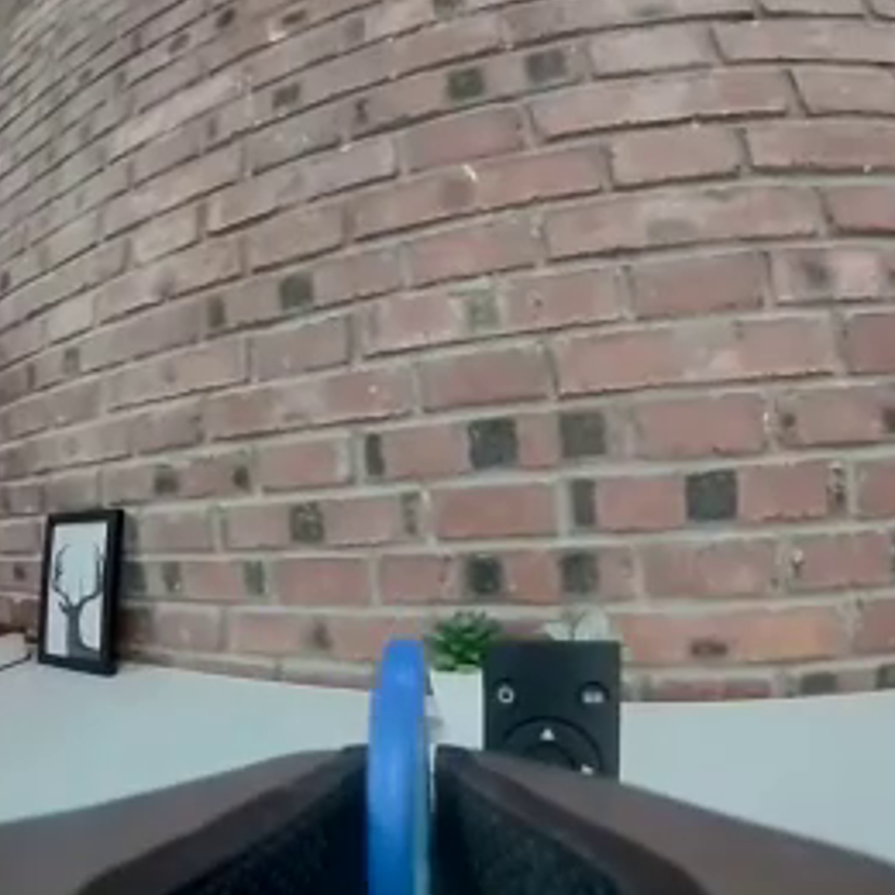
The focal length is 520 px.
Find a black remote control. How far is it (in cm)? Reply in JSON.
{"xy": [555, 710], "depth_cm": 14.3}
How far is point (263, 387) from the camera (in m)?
0.526
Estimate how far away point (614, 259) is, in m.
0.402
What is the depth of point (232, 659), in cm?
56.4
